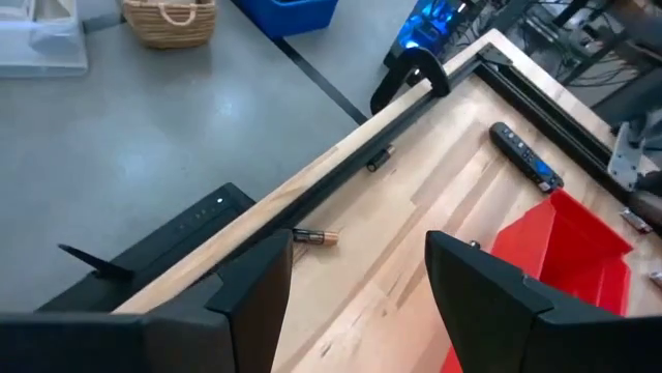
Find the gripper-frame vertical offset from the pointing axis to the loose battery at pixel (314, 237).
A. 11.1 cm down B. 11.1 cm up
A
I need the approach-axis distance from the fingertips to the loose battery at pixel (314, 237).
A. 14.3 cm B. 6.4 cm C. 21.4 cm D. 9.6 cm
C
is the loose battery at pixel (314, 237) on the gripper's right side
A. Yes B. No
B
